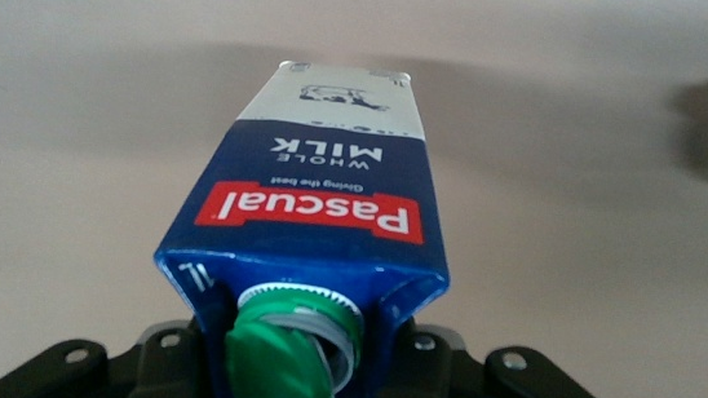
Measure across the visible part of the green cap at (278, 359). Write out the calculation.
Actual size ≈ 3.1 cm
Opposite edges: (226, 359), (358, 359)
Size in pixels = 358 - 226 = 132 px
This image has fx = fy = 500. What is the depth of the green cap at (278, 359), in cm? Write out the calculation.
Depth = focal length × actual size / size in pixels = 500 × 3.1 / 132 = 11.7 cm
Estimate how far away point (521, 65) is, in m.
0.406
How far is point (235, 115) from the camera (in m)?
0.437
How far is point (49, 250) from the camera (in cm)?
49.7
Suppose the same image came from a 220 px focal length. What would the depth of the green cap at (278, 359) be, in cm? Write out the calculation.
Depth = focal length × actual size / size in pixels = 220 × 3.1 / 132 = 5.2 cm
